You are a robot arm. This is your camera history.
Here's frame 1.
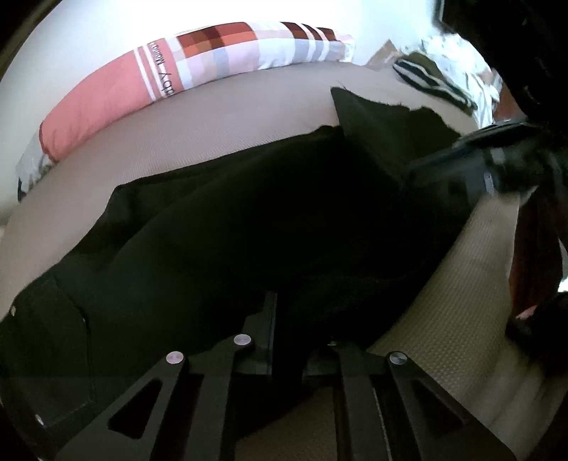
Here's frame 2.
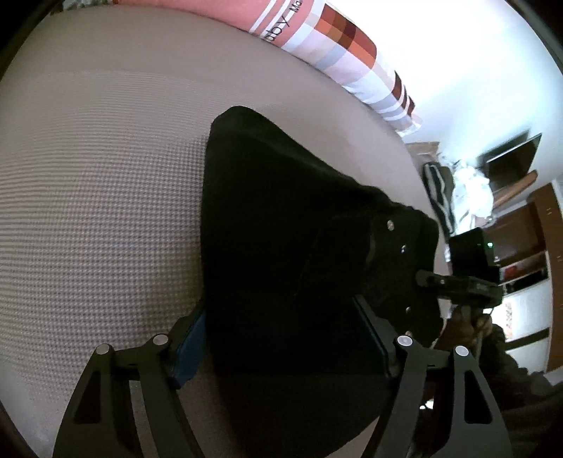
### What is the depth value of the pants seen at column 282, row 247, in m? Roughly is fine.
It's roughly 0.13 m from the lens.

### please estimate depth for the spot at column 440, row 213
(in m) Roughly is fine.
It's 0.75 m away.

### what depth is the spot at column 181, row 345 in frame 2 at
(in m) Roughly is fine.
Somewhere near 0.07 m.

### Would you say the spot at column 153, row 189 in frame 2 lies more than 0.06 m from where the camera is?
yes

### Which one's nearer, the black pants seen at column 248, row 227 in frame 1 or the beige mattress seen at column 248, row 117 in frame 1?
The black pants is nearer.

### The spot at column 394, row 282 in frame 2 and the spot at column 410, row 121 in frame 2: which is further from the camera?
The spot at column 410, row 121 in frame 2 lies farther out.

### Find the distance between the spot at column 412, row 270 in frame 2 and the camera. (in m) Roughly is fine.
Around 0.21 m.

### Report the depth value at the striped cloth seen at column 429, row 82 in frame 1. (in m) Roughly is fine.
I'd say 0.53 m.

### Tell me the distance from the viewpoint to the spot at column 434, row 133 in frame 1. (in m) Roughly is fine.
I'd estimate 0.26 m.

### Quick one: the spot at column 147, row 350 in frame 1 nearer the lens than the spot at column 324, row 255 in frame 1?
yes

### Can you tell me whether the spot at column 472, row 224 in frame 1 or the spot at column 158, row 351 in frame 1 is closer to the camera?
Closer: the spot at column 158, row 351 in frame 1

